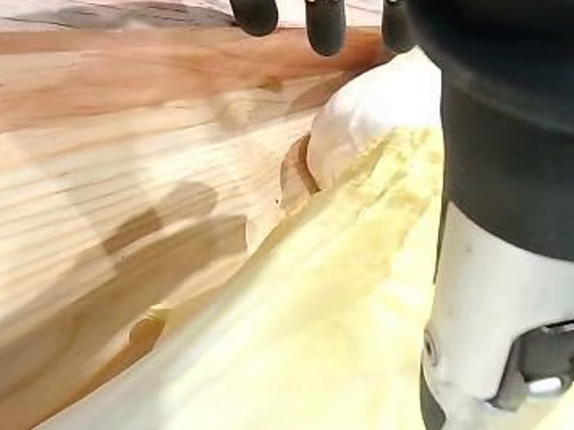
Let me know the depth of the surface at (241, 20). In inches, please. 6.5 inches from the camera.
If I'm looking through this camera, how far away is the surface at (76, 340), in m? Around 0.143 meters.
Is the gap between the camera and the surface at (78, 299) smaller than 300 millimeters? yes
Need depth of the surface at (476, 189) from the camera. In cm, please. 6.6 centimeters.
